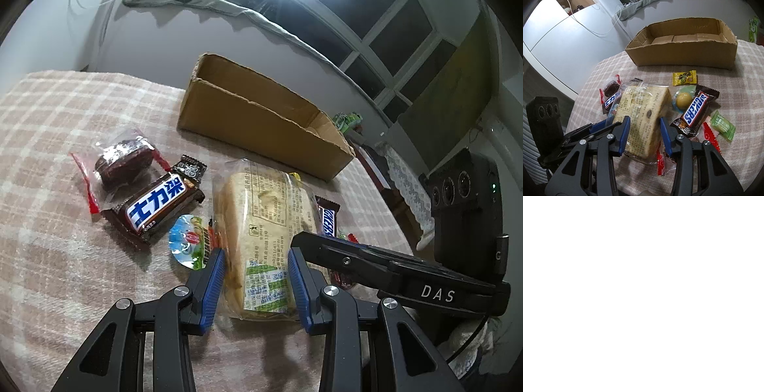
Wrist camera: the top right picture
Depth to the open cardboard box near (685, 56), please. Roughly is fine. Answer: ~15 cm
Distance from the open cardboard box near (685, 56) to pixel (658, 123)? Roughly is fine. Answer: ~13 cm
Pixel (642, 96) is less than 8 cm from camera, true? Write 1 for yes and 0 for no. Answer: 0
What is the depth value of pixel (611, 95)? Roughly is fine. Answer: ~23 cm
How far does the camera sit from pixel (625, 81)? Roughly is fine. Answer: ~25 cm
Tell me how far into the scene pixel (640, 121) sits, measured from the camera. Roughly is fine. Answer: ~12 cm
